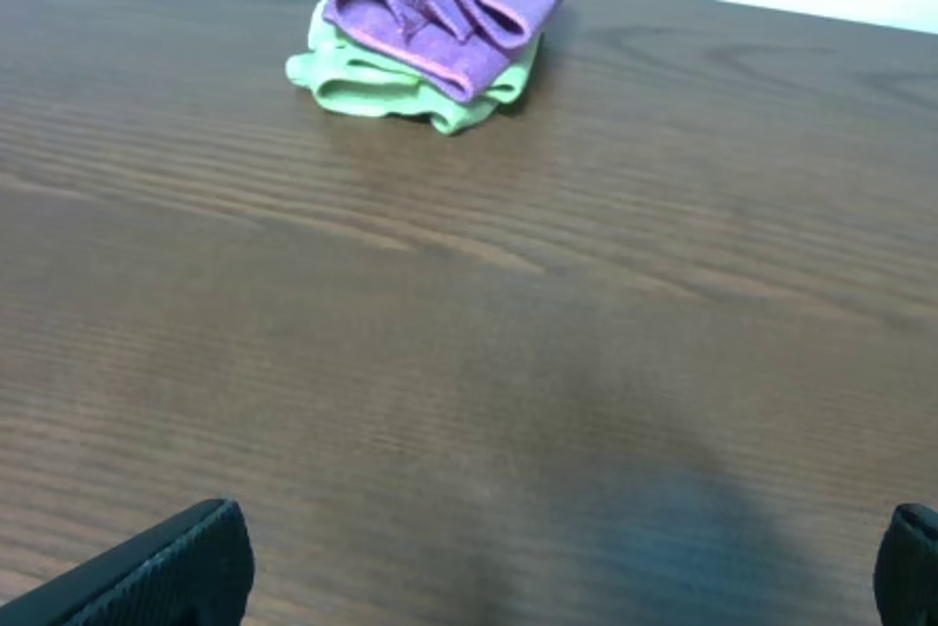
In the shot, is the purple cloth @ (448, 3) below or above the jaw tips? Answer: above
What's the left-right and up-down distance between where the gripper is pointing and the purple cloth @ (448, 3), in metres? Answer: 0.058m to the left; 0.052m up
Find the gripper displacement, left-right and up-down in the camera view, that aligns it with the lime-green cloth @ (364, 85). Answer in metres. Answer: 0.107m to the left; 0.011m up
